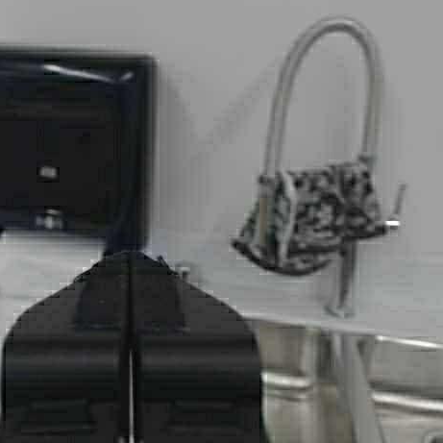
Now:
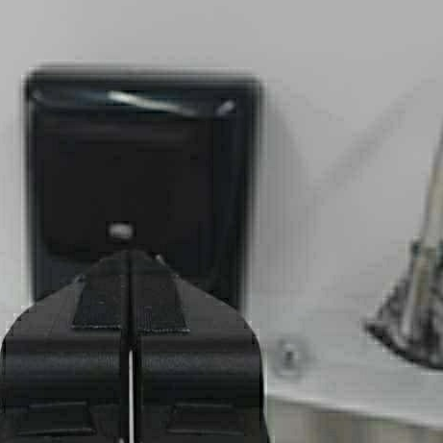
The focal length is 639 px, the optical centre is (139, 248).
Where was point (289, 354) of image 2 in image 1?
[184, 273]
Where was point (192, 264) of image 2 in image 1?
[103, 198]
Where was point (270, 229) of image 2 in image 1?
[168, 177]
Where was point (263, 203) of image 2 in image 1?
[162, 156]
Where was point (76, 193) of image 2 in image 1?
[12, 143]
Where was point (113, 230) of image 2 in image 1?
[42, 172]
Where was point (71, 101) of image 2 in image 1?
[8, 70]
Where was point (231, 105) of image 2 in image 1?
[130, 74]
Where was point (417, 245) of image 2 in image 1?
[262, 177]
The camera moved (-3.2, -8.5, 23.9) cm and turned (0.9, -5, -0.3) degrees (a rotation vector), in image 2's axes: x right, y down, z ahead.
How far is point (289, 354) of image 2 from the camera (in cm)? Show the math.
In image 1: (184, 273)
Lens distortion: small
Corrected for the turn = (184, 273) rotated by (-0.9, 5, 0.3) degrees = (240, 284)
Disparity in y = 284 - 354 = -70 px
Pixels from centre = 284 - 248 = 36 px
Depth = (focal length * move down - pixels from centre * move ahead) / disparity = (639 * (-8.5) - 36 * 23.9) / (-70) = (-5431.5 - 860.4) / (-70) = -6291.9 / (-70) = 89.9 cm
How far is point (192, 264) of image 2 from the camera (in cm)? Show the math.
In image 1: (103, 198)
Lens distortion: small
Corrected for the turn = (103, 198) rotated by (-0.9, 5, 0.3) degrees = (159, 208)
Disparity in y = 208 - 264 = -56 px
Pixels from centre = 208 - 248 = -40 px
Depth = (focal length * move down - pixels from centre * move ahead) / disparity = (639 * (-8.5) - (-40) * 23.9) / (-56) = (-5431.5 - (-956)) / (-56) = -4475.5 / (-56) = 79.9 cm
